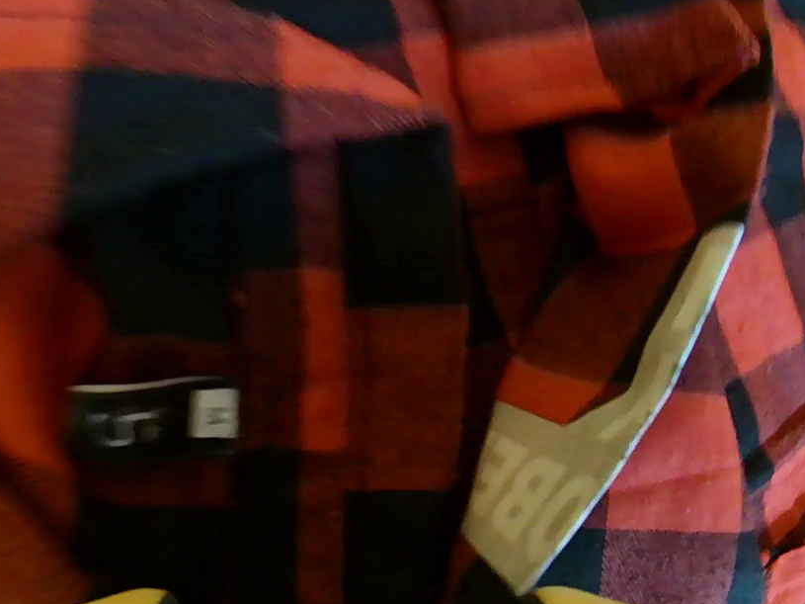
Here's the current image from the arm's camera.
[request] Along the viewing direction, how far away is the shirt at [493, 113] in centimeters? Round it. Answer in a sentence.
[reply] The shirt is at a depth of 15 cm.
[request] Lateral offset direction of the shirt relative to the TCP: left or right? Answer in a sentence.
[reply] The shirt lies to the gripper's right.
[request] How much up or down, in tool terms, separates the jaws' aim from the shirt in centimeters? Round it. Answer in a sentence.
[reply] To line the gripper up with the shirt in its own frame, it must move 5 cm up.
